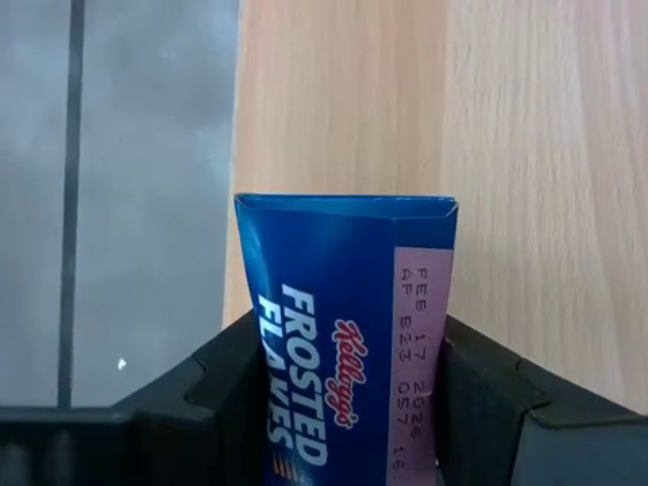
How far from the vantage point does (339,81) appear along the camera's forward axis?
0.205m

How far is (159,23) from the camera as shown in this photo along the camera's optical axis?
1481 mm

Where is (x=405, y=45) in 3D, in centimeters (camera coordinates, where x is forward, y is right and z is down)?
(19.5, 3.6, -8.7)

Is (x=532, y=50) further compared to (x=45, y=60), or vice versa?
(x=45, y=60)

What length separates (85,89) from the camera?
159.7 cm

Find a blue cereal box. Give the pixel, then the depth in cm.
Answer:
(339,343), 7.4 cm

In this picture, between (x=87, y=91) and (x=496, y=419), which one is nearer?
(x=496, y=419)

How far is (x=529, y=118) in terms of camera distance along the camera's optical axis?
178mm

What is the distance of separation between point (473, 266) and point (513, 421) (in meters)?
0.130

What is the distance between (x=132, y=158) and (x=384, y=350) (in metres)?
1.629

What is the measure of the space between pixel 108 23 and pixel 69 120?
1.271 feet

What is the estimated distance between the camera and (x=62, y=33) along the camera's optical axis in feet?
5.382

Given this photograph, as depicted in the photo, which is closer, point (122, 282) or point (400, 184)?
point (400, 184)

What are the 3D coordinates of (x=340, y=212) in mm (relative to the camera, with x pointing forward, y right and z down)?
(71, 3, -5)

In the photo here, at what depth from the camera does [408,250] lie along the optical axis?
7.2cm

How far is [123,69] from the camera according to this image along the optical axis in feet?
5.043

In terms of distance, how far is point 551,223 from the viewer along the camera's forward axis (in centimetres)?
17.5

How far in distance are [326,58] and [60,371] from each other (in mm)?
1859
